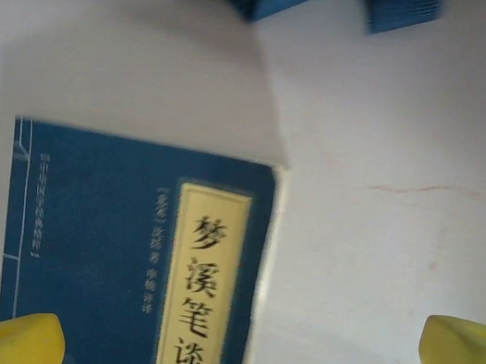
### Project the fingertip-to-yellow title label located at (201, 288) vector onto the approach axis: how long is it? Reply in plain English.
Roughly 5.1 cm.

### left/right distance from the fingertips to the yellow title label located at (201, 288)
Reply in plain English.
Probably 1.6 cm to the left.

